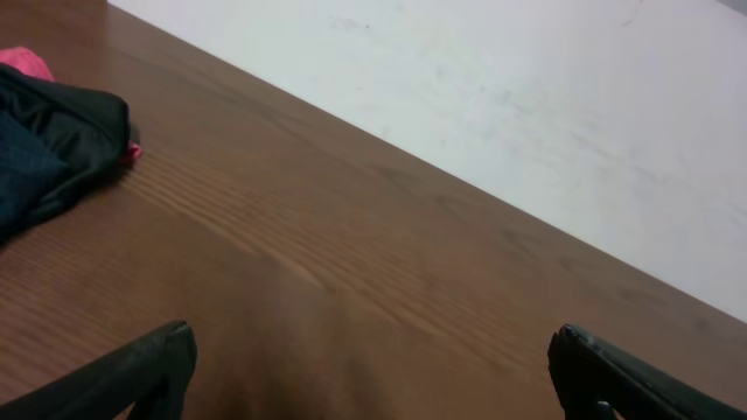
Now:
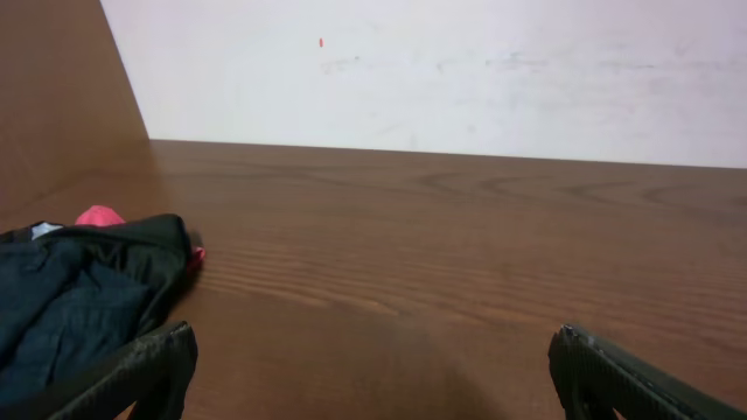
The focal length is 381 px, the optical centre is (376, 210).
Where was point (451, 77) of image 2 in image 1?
[445, 87]
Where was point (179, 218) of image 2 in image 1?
[125, 105]
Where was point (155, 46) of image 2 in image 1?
out of view
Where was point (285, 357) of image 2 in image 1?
[198, 291]
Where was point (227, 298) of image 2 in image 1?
[151, 209]
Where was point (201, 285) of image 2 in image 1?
[126, 185]
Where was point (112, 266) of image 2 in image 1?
[27, 125]
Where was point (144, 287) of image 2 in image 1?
[61, 163]
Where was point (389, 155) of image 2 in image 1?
[358, 133]
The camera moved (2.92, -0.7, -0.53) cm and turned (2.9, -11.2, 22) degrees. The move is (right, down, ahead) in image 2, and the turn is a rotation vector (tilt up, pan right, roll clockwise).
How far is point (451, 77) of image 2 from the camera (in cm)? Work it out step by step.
Same point in image 1: (445, 87)
Lens distortion: small
Without the rotation = (445, 87) rotated by (-2.9, 11.2, -22) degrees = (472, 71)
Shift in x = 472 - 451 = 21 px
Pixels from centre = 472 - 376 = 96 px
Depth = (focal length · move right - pixels from centre · move ahead) / shift = (381 · 2.92 - 96 · (-0.53)) / 21 = (1112.52 - (-50.88)) / 21 = 1163.4 / 21 = 55.4 cm
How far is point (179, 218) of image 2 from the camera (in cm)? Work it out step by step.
Same point in image 1: (125, 105)
Lens distortion: small
Without the rotation = (125, 105) rotated by (-2.9, 11.2, -22) degrees = (206, 212)
Shift in x = 206 - 179 = 27 px
Pixels from centre = 206 - 376 = -170 px
Depth = (focal length · move right - pixels from centre · move ahead) / shift = (381 · 2.92 - (-170) · (-0.53)) / 27 = (1112.52 - 90.1) / 27 = 1022.42 / 27 = 37.9 cm
